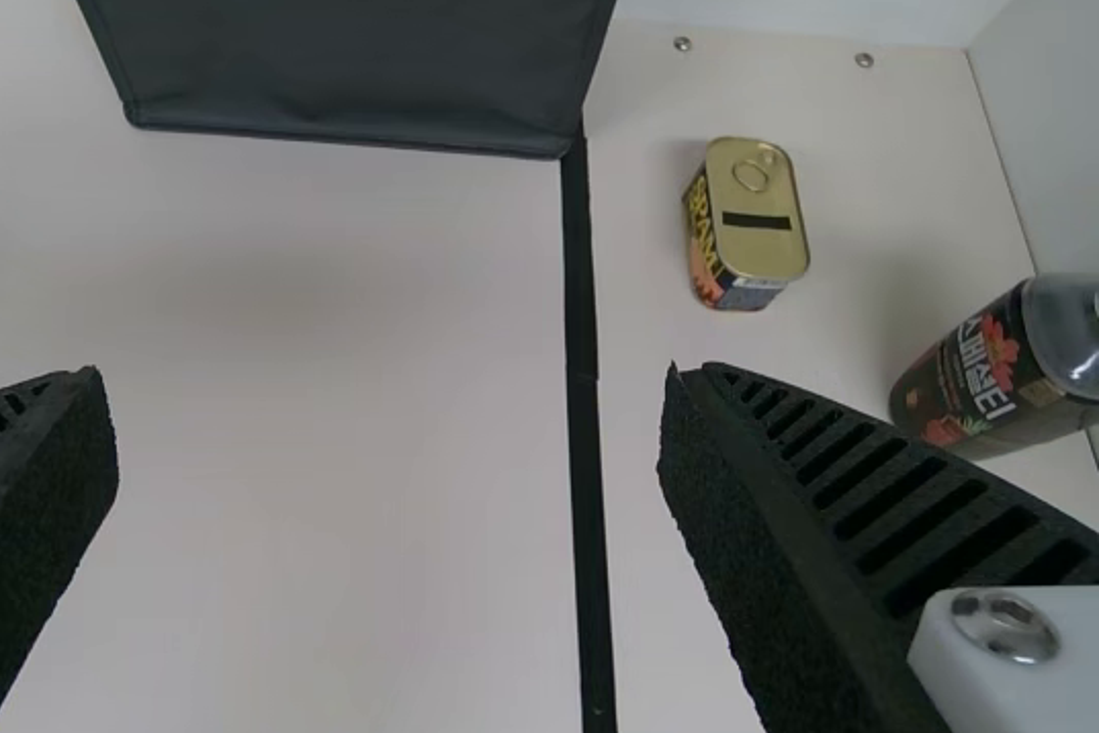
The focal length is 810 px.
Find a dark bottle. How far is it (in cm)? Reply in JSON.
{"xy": [1009, 383], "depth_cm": 38.7}
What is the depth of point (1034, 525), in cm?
7.5
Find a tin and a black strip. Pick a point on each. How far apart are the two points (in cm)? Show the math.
Tin: pixel (741, 199), depth ~ 48.3 cm
Black strip: pixel (578, 254), depth ~ 51.1 cm
Gap across the image ~ 9.9 cm
Depth gap = 51.1 - 48.3 = 2.8 cm
Total distance = sqrt(gap across the image**2 + depth gap**2) = sqrt(9.9**2 + 2.8**2) = 10.3 cm
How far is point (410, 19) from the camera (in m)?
0.44
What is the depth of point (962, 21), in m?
0.59
